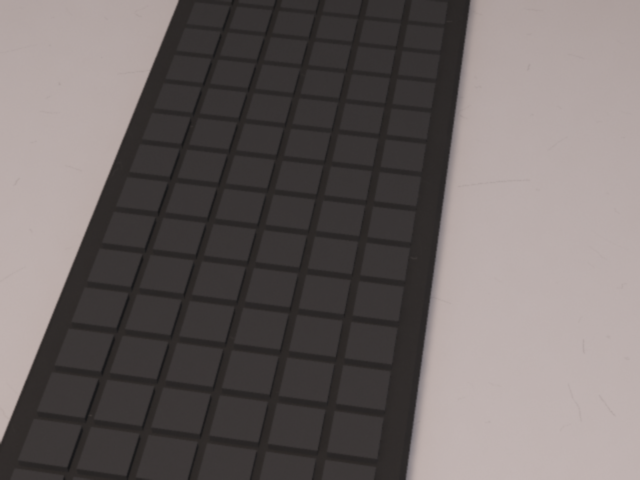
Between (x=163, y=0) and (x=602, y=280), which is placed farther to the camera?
(x=163, y=0)

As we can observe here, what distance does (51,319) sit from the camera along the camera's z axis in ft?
1.445

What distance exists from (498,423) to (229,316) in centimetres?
9.9

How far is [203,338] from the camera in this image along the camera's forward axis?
0.430 meters

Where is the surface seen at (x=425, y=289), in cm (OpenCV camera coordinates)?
(3.8, 1.8, 45.0)

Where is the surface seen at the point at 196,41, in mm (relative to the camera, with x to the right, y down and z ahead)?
(-53, -85, 542)

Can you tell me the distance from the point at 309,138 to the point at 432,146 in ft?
0.161

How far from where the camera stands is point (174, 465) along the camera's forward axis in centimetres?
39.5

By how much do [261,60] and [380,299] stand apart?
5.68 inches

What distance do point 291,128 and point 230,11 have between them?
8.3cm

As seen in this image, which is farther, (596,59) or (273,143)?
(596,59)

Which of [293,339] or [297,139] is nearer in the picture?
[293,339]

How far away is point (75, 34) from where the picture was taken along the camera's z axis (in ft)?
1.878

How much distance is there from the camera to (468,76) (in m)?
0.554

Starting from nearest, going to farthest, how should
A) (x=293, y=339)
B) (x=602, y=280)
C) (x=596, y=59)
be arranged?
(x=293, y=339) → (x=602, y=280) → (x=596, y=59)

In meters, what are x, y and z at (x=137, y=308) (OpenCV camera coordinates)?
(-0.063, 0.024, 0.439)

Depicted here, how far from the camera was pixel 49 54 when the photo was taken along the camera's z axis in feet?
1.845

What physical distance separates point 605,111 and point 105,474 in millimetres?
270

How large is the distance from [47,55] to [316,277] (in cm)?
19.0

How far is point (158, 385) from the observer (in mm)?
420

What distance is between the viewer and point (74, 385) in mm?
416

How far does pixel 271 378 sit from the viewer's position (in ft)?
1.372

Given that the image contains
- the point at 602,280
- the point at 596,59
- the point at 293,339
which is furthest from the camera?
the point at 596,59
